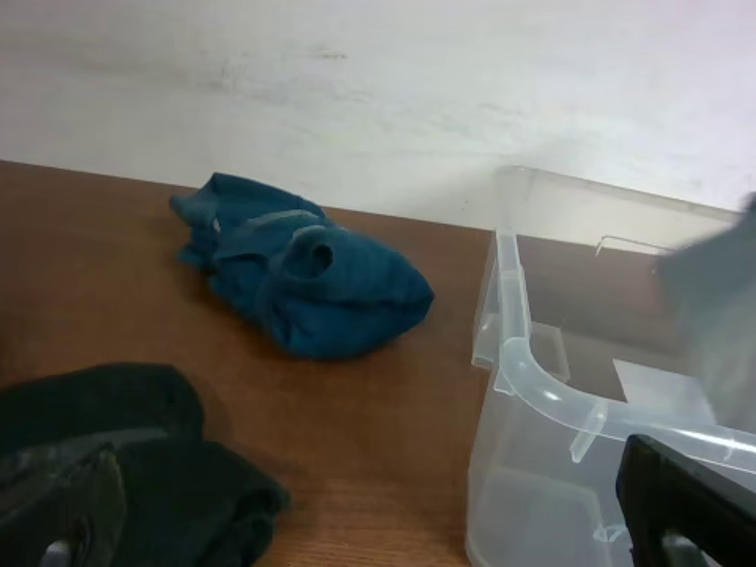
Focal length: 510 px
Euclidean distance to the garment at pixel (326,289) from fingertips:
27 cm.
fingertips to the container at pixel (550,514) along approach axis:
7 cm.
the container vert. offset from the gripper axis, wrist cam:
Down 10 cm.
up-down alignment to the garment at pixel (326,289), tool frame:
Down 9 cm.
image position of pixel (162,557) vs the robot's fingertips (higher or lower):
Lower.
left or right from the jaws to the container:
Right.
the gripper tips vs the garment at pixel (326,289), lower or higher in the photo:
Lower.
